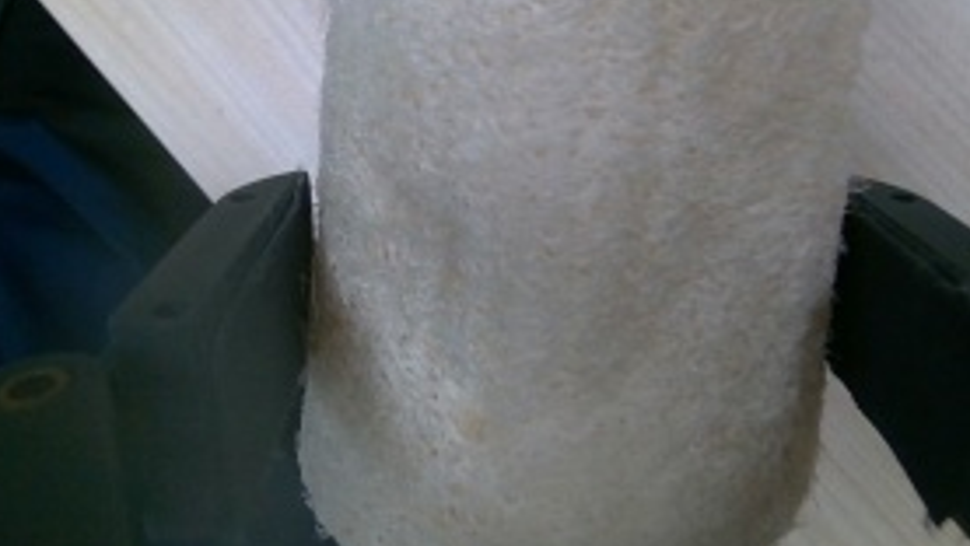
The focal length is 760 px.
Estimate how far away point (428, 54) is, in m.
0.070
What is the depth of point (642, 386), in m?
0.075
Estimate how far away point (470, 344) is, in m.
0.075
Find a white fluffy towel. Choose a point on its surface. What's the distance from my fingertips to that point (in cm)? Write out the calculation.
Where the fingertips would meet: at (552, 218), depth ≈ 11.2 cm
White fluffy towel: at (600, 8), depth ≈ 6.6 cm
Forward = object depth - fingertip depth = 6.6 - 11.2 = -4.6 cm
Right of the fingertips ≈ 0.1 cm
Down from the fingertips ≈ -2.1 cm
Total distance = √(forward² + right² + down²) = √((-4.6)² + 0.1² + (-2.1)²) = 5.1 cm
